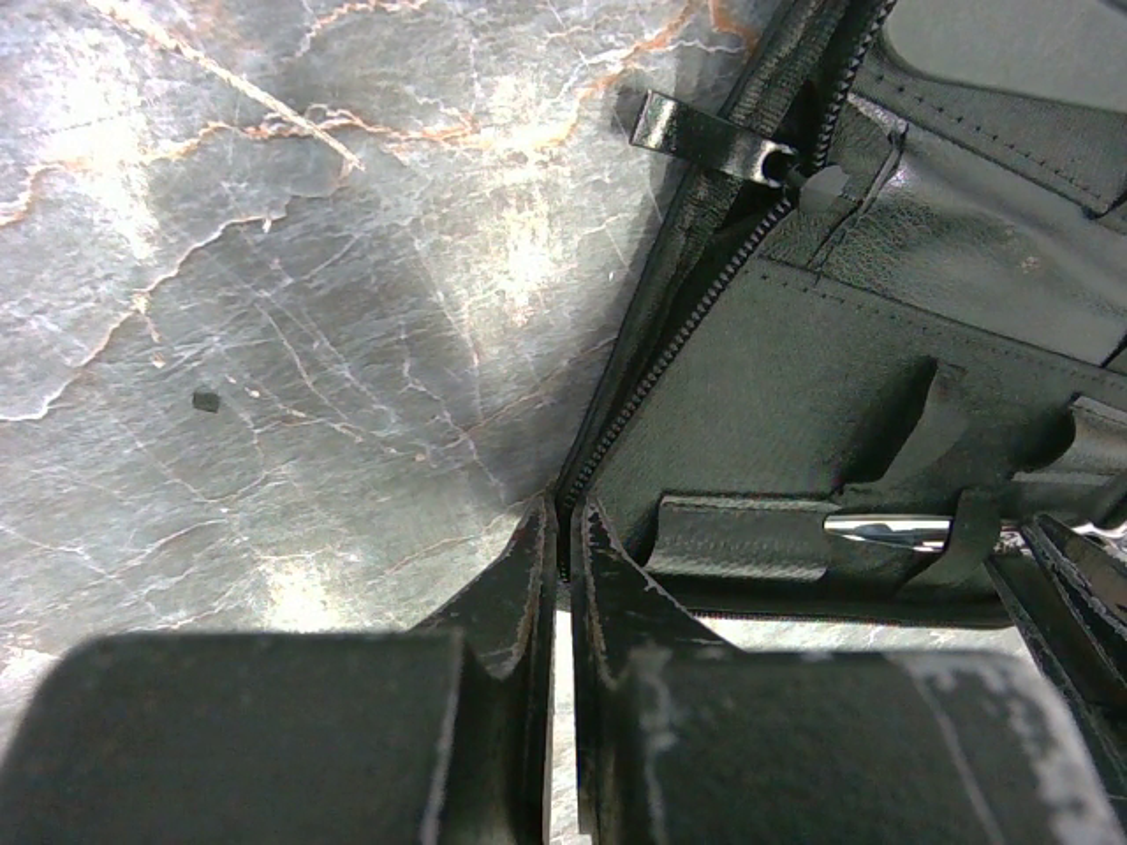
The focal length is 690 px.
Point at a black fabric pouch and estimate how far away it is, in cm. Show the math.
Pixel: (886, 333)
Edge pixels: (794, 614), (1004, 92)
Apparent span = sqrt((1004 - 794)**2 + (614 - 92)**2) = 563 px
Physical span ~ 13.3 cm
Depth = focal length * physical span / apparent span = 690 * 13.3 / 563 = 16.3 cm
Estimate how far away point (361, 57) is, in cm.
9.7
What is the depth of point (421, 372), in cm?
12.6
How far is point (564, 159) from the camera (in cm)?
11.5
